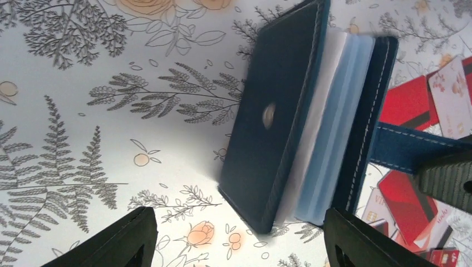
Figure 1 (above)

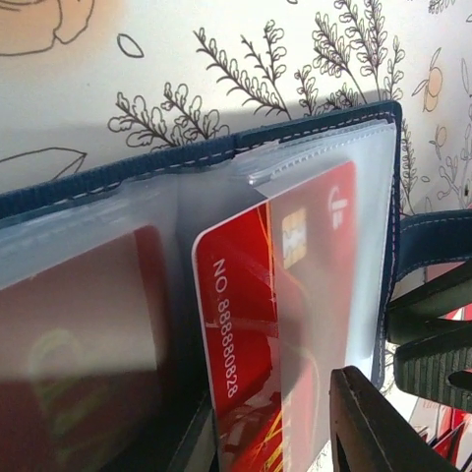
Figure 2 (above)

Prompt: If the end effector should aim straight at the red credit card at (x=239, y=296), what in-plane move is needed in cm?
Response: Move 0.8 cm to the left and 3.1 cm up to align with the red credit card at (x=239, y=296).

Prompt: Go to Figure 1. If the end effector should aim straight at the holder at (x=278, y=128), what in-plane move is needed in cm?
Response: 1.7 cm to the right and 2.6 cm up to line up with the holder at (x=278, y=128).

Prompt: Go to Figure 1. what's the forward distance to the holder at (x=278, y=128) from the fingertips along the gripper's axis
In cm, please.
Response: 3.1 cm ahead.

